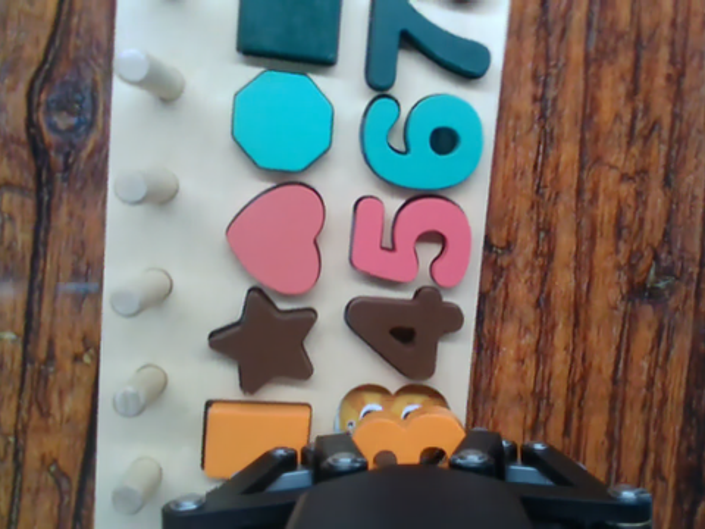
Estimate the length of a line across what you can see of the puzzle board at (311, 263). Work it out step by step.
Actual span ≈ 14.2 cm
Edges: (106, 254), (479, 271)
Apparent span = sqrt((479 - 106)^2 + (271 - 254)^2) = 373 px
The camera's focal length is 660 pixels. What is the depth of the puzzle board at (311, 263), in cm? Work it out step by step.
Distance = focal length * actual span / apparent span = 660 * 14.2 / 373 = 25.1 cm
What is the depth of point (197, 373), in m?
0.257
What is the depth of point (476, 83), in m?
0.258
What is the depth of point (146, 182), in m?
0.212
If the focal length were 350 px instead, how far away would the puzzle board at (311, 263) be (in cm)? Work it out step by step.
Distance = focal length * actual span / apparent span = 350 * 14.2 / 373 = 13.3 cm
